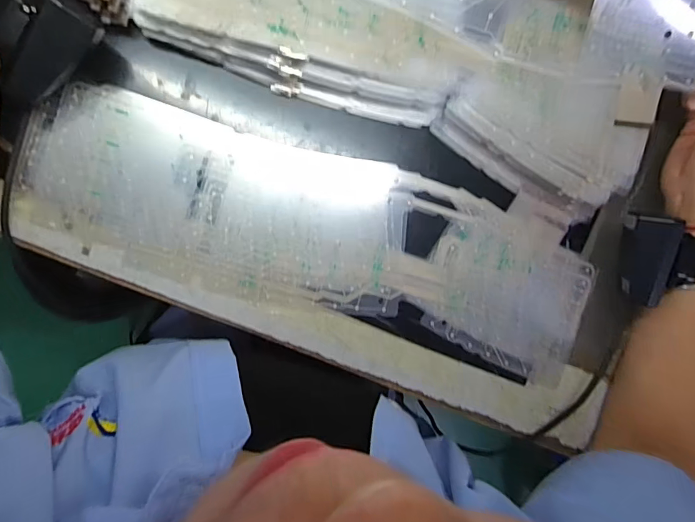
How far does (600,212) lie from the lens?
0.388 meters

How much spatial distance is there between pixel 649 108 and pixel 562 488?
0.319m

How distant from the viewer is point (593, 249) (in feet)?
1.275

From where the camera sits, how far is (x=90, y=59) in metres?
0.305

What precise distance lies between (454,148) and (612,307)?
18.5 cm

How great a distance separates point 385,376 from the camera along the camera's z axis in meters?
0.365

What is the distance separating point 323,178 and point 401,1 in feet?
0.443

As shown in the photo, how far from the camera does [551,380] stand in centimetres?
38.9

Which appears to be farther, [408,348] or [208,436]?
[408,348]

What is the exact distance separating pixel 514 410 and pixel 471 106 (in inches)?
10.16

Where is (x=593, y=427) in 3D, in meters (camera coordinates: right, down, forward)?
(0.214, 0.146, 0.398)

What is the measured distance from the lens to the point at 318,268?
347 millimetres

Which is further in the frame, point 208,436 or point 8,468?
point 208,436

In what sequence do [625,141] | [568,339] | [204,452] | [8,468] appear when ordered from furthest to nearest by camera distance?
1. [568,339]
2. [625,141]
3. [204,452]
4. [8,468]

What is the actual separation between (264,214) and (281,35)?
0.126 m

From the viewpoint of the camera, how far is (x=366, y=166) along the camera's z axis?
348 millimetres

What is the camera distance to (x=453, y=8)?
12.47 inches

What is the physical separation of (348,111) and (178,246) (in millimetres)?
168

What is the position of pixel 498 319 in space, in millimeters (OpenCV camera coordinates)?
(127, 50, 378)

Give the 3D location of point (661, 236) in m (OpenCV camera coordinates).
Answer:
(0.233, -0.018, 0.342)

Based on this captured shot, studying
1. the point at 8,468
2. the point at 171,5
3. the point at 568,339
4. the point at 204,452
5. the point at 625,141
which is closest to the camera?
the point at 8,468

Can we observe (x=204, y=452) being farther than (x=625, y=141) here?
No

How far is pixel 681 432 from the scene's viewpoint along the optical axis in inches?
13.81
